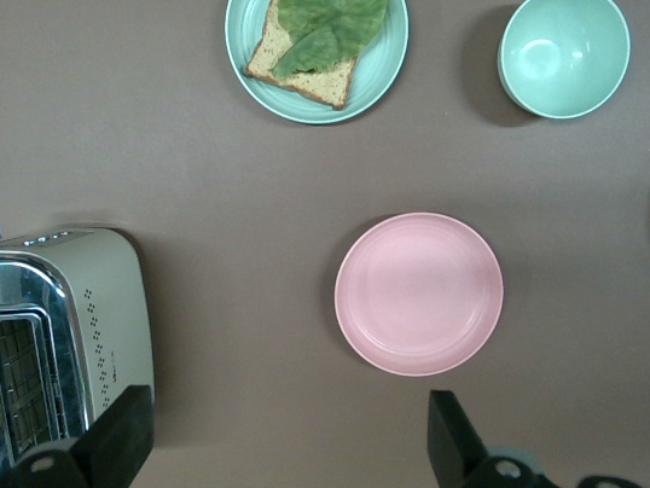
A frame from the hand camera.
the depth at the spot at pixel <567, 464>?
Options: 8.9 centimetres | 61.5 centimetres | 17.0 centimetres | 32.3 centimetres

61.5 centimetres

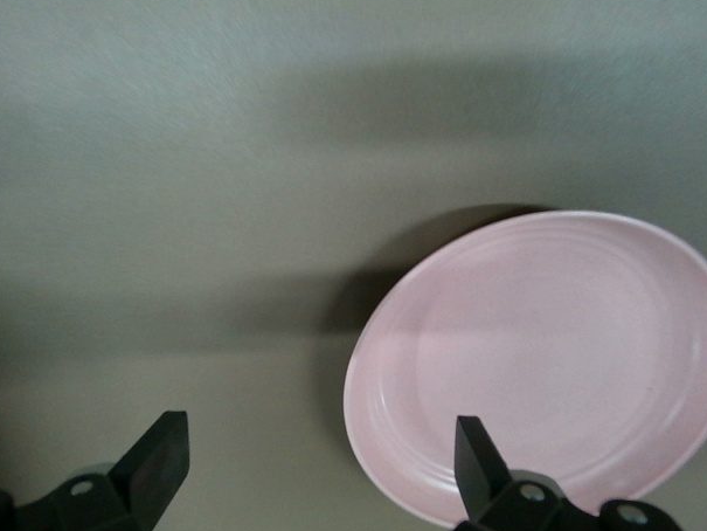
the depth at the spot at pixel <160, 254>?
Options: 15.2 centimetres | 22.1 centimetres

22.1 centimetres

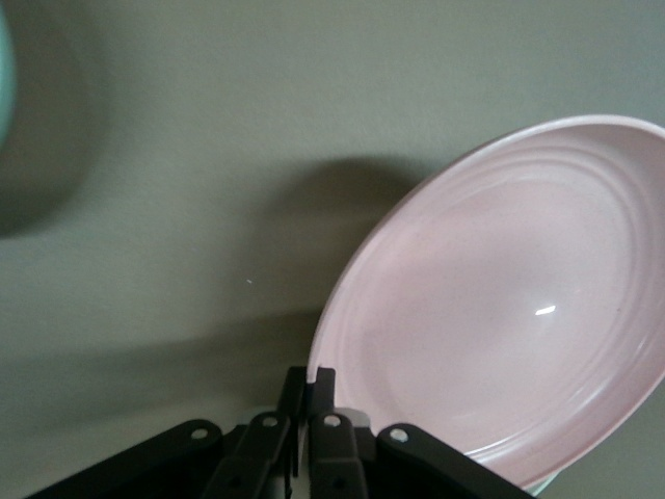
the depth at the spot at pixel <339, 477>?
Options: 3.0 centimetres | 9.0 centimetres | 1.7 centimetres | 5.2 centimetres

9.0 centimetres

